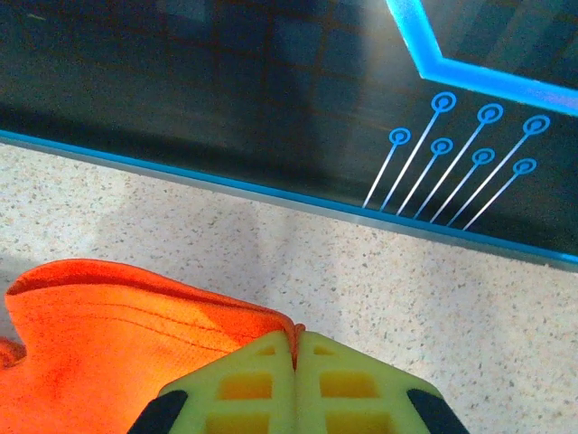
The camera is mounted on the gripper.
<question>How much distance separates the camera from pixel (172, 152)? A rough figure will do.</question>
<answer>35 centimetres.</answer>
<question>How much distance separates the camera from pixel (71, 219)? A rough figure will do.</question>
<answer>30 centimetres.</answer>
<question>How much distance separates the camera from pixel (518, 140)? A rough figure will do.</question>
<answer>28 centimetres.</answer>
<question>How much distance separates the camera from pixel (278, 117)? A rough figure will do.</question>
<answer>30 centimetres.</answer>
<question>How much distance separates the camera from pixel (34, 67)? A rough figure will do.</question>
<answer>29 centimetres.</answer>
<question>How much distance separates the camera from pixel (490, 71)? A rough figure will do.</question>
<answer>24 centimetres.</answer>
